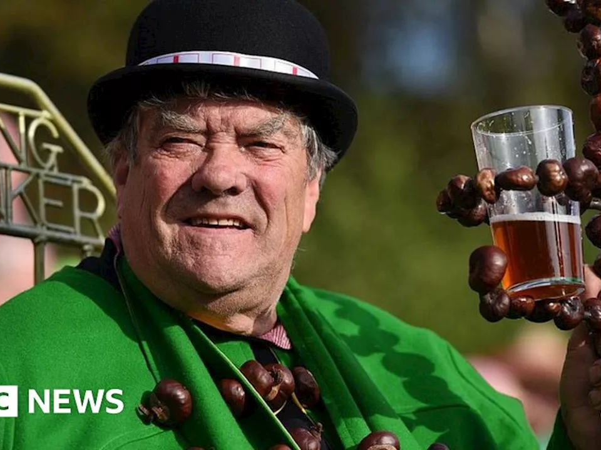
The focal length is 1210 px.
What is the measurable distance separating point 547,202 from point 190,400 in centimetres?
92

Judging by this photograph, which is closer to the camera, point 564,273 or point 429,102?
point 564,273

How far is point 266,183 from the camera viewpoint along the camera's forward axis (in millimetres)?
2931

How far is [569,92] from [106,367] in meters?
7.15

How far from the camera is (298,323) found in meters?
3.27

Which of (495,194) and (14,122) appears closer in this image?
(495,194)

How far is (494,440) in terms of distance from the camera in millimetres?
3344

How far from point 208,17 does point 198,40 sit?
7 centimetres

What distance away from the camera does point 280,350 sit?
320 centimetres

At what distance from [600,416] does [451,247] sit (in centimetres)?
531

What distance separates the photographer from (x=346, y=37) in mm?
9159

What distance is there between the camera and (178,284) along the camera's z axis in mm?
2945

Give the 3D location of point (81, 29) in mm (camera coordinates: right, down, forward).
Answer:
(-1387, -1240, 7657)

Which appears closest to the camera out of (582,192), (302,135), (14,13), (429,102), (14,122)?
(582,192)

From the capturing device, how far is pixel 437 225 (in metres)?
8.21

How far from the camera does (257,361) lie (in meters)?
3.05

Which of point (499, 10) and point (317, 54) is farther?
point (499, 10)

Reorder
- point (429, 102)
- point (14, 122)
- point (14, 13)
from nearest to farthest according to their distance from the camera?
point (14, 122) → point (14, 13) → point (429, 102)

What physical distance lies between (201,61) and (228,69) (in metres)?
0.10

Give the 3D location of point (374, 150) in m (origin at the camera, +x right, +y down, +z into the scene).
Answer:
(0.52, -0.52, 8.41)

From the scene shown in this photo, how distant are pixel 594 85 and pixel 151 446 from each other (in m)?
1.27

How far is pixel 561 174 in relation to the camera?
2.43 m

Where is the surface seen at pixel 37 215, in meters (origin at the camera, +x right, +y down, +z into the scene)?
(-0.80, -0.03, 3.65)
